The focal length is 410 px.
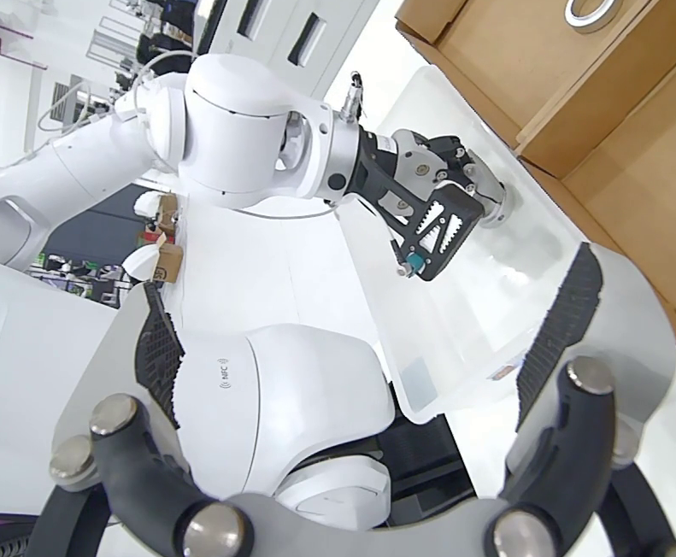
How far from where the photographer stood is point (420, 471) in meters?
0.567

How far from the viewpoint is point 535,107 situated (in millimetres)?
390

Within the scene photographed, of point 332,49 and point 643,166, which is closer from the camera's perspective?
point 643,166

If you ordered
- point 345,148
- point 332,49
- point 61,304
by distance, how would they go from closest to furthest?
point 345,148 → point 61,304 → point 332,49

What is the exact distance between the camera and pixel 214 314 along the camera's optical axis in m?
3.642

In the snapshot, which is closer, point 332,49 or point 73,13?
point 332,49

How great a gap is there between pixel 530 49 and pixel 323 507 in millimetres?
545

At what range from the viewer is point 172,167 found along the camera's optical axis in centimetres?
32.1

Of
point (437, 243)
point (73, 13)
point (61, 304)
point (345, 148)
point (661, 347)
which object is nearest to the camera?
point (661, 347)

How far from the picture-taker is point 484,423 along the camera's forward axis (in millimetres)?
390

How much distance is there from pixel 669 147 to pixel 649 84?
5.6cm

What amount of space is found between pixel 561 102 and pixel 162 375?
1.075 ft

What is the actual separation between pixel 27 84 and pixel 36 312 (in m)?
7.585

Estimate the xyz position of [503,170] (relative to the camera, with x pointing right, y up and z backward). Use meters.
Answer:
(0.169, 0.114, -0.410)

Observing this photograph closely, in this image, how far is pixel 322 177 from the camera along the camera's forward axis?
324mm

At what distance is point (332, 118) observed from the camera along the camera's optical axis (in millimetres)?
316

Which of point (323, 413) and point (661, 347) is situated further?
point (323, 413)

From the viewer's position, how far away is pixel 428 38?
52.0 centimetres

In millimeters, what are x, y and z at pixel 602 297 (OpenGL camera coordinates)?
(53, -4, -79)

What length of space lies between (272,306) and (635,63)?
2548 millimetres

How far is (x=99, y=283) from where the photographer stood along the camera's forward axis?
416.7 cm

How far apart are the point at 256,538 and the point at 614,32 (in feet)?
1.196

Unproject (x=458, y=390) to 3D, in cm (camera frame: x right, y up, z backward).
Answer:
(9.0, -8.7, -31.4)
